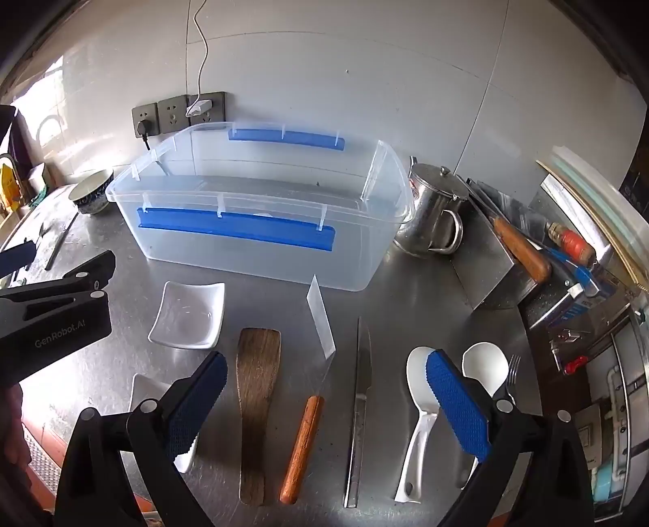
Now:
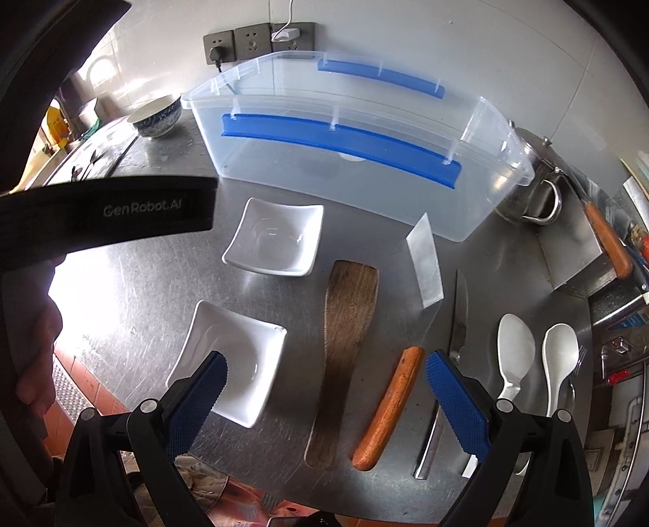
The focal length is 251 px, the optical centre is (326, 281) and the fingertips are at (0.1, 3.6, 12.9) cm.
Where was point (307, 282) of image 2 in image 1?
[221, 350]
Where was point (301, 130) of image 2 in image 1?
[198, 220]
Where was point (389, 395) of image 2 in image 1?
[298, 439]
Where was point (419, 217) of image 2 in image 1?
[311, 278]
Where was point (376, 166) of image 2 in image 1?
[262, 243]
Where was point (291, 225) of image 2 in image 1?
[201, 303]
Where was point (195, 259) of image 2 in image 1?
[131, 337]
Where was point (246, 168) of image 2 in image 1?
[166, 250]
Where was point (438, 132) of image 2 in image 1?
[310, 205]
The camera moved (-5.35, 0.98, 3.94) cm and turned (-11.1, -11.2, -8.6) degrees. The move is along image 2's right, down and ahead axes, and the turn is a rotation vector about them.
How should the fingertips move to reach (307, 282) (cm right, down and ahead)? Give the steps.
Match in image 1: (221, 350)
Lens distortion: too large to triangulate
Depth ≈ 24.4 cm
Right of the camera = (x - centre x) * depth / focal length = (307 - 326) * 24.4 / 251 = -1.8 cm
Down from the camera = (y - centre y) * depth / focal length = (282 - 281) * 24.4 / 251 = 0.1 cm
From the fingertips = (right, down, depth) - fingertips = (-1.8, 0.1, 24.4) - (0.1, 3.6, 12.9) = (-1.9, -3.5, 11.5) cm
Between the fingers? no
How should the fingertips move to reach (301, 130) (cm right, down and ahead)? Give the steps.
Match in image 1: (198, 220)
Lens distortion: too large to triangulate
Depth ≈ 20.1 cm
Right of the camera ≈ -2.3 cm
Down from the camera ≈ -14.0 cm
From the fingertips = (right, down, depth) - fingertips = (-2.3, -14.0, 20.1) - (0.1, 3.6, 12.9) = (-2.4, -17.6, 7.2) cm
Between the fingers? no
